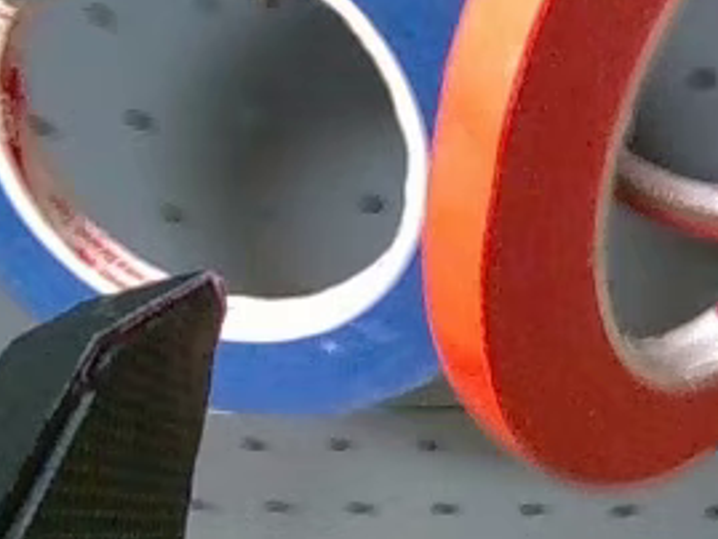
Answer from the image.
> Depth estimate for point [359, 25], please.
about 5.9 inches
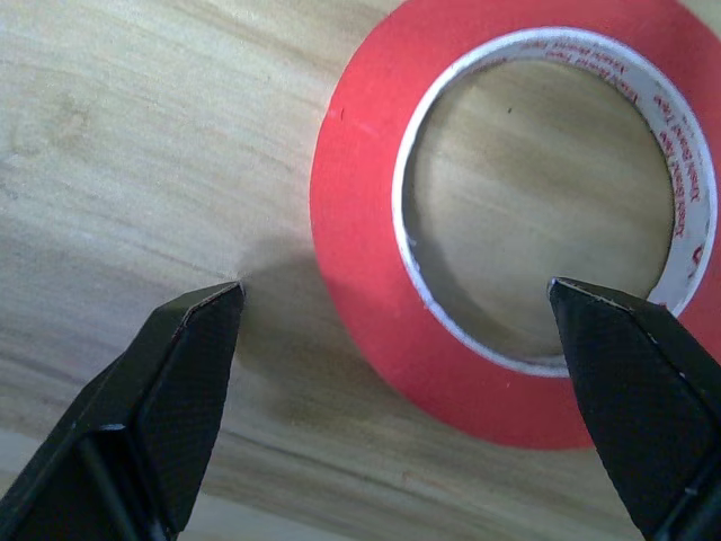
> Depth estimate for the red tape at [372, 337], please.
about 4.0 inches
